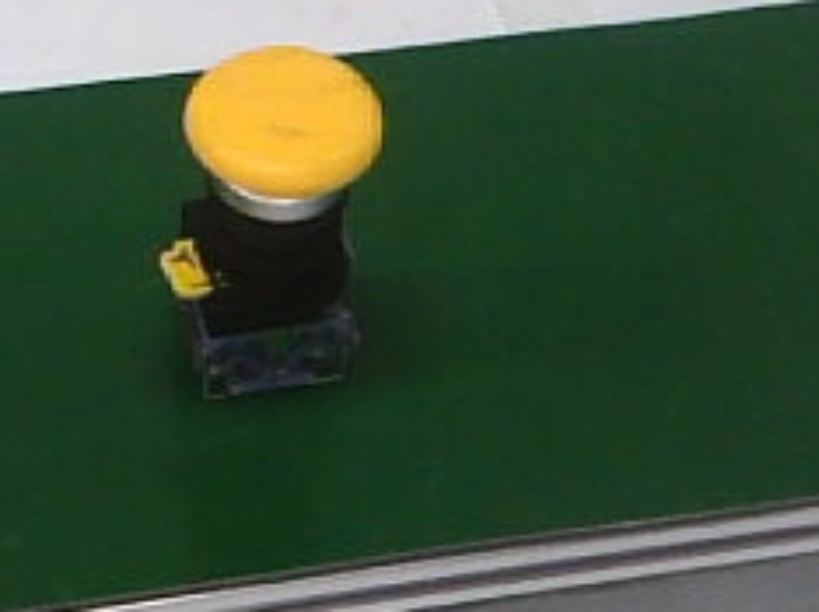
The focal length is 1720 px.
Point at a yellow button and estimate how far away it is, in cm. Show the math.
Position in the image: (285, 124)
Endpoints: (187, 124), (379, 124)
Size in the image = 379 − 187 = 192 px
Physical size ≈ 3.8 cm
Depth = focal length × physical size ÷ size in the image = 1720 × 3.8 ÷ 192 = 34.0 cm
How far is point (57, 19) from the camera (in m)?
0.555
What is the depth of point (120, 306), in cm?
39.5
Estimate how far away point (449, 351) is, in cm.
39.0
